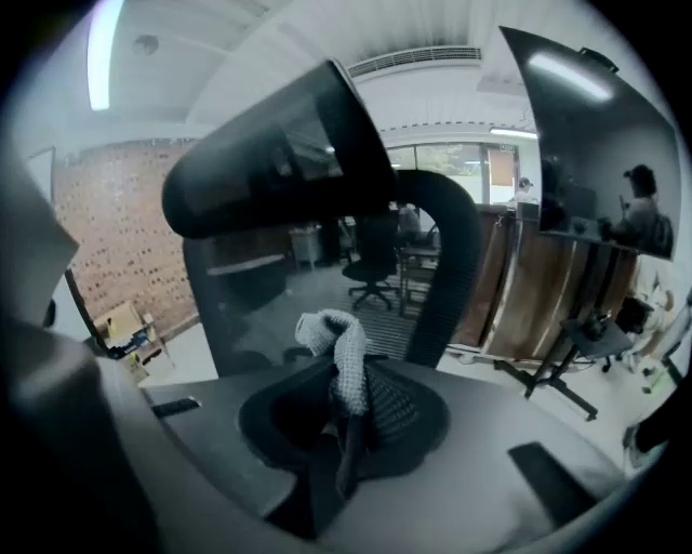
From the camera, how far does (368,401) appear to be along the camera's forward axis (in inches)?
3.30

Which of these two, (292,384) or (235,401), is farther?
(292,384)

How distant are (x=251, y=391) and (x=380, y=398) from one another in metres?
0.065

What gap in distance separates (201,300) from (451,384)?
1.338 ft

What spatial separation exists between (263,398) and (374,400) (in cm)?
6.3

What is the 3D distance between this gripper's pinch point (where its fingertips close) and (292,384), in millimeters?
45

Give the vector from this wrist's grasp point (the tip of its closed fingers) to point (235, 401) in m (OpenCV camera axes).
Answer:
(-0.035, -0.005, -0.062)

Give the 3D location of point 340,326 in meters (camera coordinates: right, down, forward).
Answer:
(-0.005, 0.037, 0.111)

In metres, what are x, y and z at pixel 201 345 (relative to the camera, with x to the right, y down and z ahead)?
(-1.584, 0.780, 1.347)

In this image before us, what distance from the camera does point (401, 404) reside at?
6.1cm

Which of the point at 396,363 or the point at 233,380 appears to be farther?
the point at 396,363

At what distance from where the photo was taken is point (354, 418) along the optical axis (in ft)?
0.255

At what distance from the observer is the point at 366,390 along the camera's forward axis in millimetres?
87

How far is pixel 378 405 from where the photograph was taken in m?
0.077

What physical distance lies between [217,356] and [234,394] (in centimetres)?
37.5

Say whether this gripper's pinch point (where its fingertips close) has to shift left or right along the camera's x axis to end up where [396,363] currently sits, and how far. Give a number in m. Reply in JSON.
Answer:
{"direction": "right", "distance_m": 0.035}

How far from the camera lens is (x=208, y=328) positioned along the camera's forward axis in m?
0.284

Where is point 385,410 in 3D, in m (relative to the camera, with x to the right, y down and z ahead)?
(0.021, 0.073, 0.072)

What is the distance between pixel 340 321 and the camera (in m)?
0.111

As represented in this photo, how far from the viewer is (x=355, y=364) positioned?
94 mm

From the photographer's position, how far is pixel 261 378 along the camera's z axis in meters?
0.065
